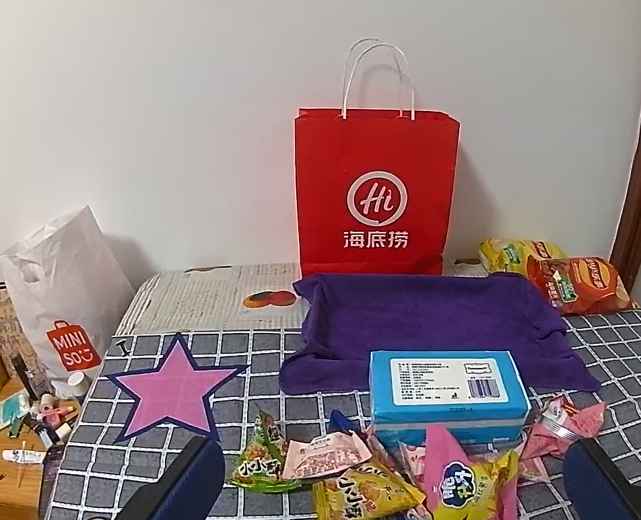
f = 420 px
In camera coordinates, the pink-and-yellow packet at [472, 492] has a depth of 25.6 centimetres.
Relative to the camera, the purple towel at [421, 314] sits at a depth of 58.4 centimetres.
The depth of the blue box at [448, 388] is 37.1 centimetres.
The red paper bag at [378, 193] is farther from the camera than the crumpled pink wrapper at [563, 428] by 27.3 centimetres.
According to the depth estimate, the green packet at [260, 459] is 33.2 centimetres from the camera.
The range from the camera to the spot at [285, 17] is 57.3 centimetres.
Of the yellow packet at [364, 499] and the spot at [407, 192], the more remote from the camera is the spot at [407, 192].
